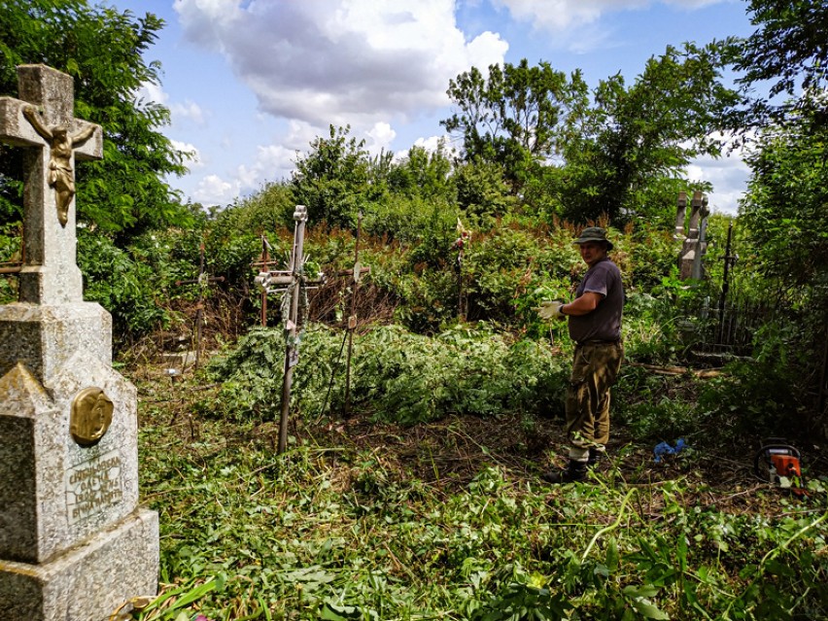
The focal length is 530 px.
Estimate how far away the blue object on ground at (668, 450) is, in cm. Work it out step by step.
Opposite edges: (653, 459), (687, 444)
Physical span ≈ 29.5 cm
Apparent span = sqrt((687 - 653)^2 + (459 - 444)^2) = 37 px
Distance from the camera = focal length * physical span / apparent span = 530 * 29.5 / 37 = 422.6 cm
